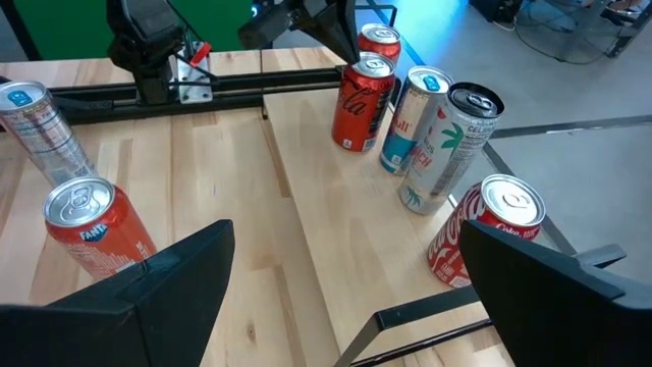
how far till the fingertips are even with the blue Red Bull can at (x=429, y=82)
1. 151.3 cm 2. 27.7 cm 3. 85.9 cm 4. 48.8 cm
2.
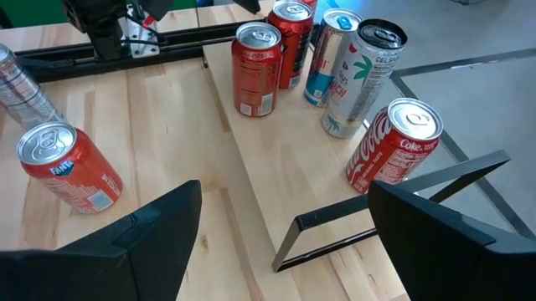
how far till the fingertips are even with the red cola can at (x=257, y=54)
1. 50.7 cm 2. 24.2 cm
2.
